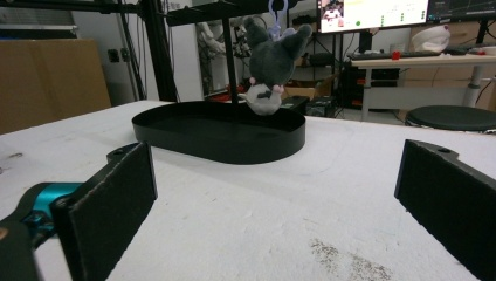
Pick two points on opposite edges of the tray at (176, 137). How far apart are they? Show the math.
Actual size ≈ 25.4 cm
Opposite edges: (133, 127), (305, 137)
Apparent size = sqrt((305 - 133)^2 + (137 - 127)^2) = 172 px
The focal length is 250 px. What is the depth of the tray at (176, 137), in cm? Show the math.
Depth = focal length * actual size / apparent size = 250 * 25.4 / 172 = 36.9 cm
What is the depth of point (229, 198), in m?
0.236
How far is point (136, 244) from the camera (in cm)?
18.9
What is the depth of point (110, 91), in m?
2.333
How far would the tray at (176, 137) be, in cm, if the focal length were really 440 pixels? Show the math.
Depth = focal length * actual size / apparent size = 440 * 25.4 / 172 = 65.0 cm
